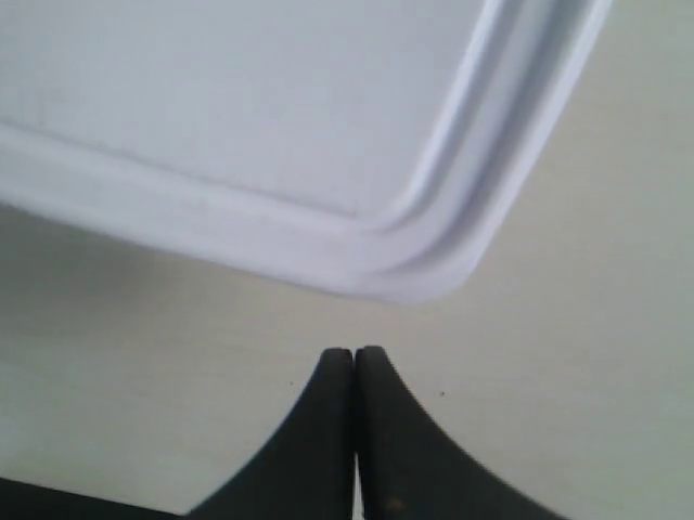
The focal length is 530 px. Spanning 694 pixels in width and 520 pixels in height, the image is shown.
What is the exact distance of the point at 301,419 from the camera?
3.39 inches

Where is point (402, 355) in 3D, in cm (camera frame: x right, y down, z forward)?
(1.9, 3.8, 17.3)

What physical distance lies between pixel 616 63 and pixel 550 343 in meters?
0.08

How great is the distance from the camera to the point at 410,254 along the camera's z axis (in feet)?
0.31

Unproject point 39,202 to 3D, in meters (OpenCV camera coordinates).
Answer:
(-0.055, -0.007, 0.098)

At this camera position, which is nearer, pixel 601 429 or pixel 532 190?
pixel 532 190

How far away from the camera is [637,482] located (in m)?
0.18

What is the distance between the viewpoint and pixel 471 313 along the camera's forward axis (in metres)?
0.16

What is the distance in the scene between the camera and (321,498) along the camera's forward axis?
64 millimetres

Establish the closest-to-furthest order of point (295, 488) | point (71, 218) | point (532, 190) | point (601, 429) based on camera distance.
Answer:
1. point (295, 488)
2. point (71, 218)
3. point (532, 190)
4. point (601, 429)

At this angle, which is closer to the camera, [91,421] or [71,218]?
[71,218]

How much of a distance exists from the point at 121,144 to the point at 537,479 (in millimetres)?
165

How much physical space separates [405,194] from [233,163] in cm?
3.3

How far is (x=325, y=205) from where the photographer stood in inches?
3.80

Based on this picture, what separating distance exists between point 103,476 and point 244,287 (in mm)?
105

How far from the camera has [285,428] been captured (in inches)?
3.30

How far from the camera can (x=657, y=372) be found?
0.16 meters

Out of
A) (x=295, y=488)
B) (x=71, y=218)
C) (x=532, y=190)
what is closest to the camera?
(x=295, y=488)

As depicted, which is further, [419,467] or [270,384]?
[270,384]

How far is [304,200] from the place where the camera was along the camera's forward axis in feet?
0.32

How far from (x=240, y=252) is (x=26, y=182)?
41 millimetres

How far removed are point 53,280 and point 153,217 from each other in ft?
0.35

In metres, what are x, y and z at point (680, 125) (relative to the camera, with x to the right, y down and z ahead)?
(0.085, -0.029, 0.136)
